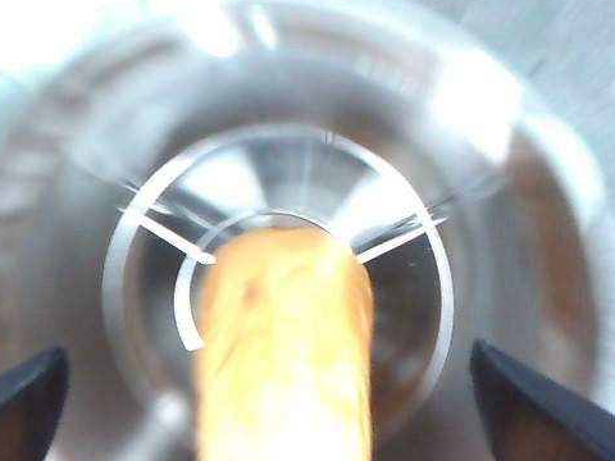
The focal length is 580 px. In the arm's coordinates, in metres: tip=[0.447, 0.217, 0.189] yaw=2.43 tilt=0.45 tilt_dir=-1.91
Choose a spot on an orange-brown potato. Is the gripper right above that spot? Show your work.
Orange-brown potato: at (285, 382)
Spot straight below the gripper: (281, 353)
Gap right in the image ≈ 0.001 m
Gap up in the image ≈ -0.006 m
Image right, in the arm's axes = (cos(yaw), sin(yaw)) = (cos(2.43), sin(2.43)) = (-0.757, 0.653)
Image up, in the arm's axes = (-sin(yaw), cos(yaw)) = (-0.653, -0.757)
Move = gap right * image right + gap up * image up = 0.001 * (-0.757, 0.653) + (-0.006) * (-0.653, -0.757) = (0.003, 0.005) m
Target = tip + move = (0.447, 0.217) + (0.003, 0.005) = (0.450, 0.222) m
Distance to move = sqrt(0.003^2 + 0.005^2) = 0.006 m
Lined up (within 0.02 m)? 0.006 < 0.02, so yes
